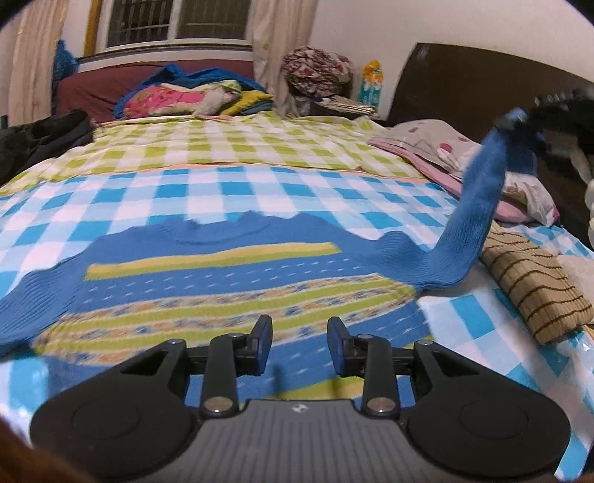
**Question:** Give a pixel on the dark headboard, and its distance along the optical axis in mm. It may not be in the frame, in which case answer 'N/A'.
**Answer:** <464, 86>, 917 millimeters

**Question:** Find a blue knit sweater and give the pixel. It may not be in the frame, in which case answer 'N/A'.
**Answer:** <223, 282>

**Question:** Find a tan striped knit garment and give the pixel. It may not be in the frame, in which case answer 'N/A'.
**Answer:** <535, 286>

